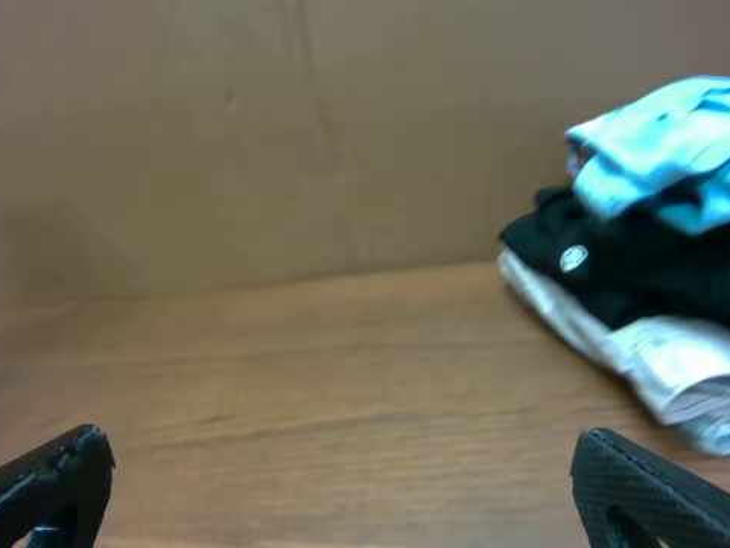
Would moving the gripper 5 inches in its pointing direction leave it still before the blue cloth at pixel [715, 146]? Reply YES or NO.
YES
For the gripper to line up with the blue cloth, what vertical move in the gripper's frame is needed in inches?
0.7 inches up
Is the blue cloth left or right of the gripper, and by how much in inches?
8.7 inches right
